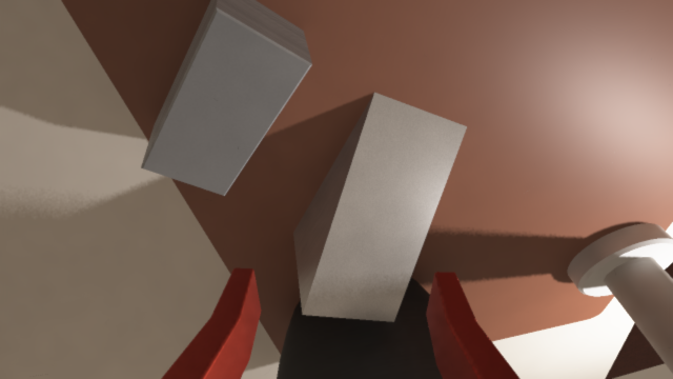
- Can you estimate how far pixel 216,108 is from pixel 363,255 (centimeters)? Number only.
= 12.0
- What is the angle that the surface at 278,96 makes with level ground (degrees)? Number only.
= 0
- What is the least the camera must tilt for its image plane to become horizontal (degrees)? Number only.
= 45
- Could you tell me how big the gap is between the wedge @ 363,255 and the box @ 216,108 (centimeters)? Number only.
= 4.9
